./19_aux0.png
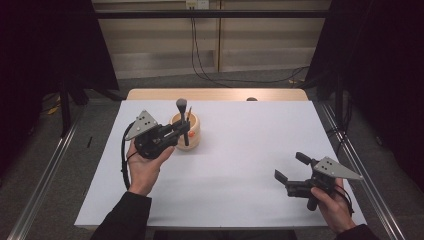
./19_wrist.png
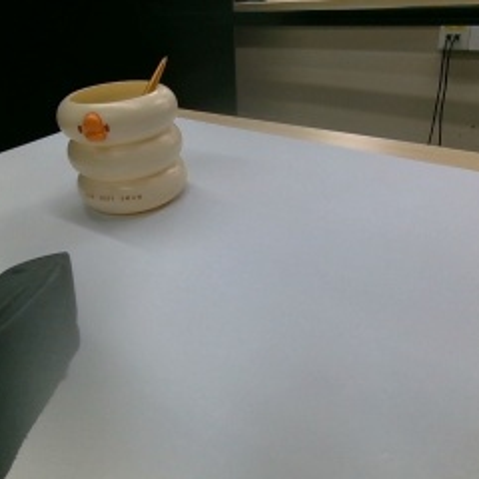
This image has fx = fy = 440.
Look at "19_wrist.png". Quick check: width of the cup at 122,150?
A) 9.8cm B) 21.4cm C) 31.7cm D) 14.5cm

A) 9.8cm

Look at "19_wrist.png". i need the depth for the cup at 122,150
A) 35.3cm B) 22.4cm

A) 35.3cm

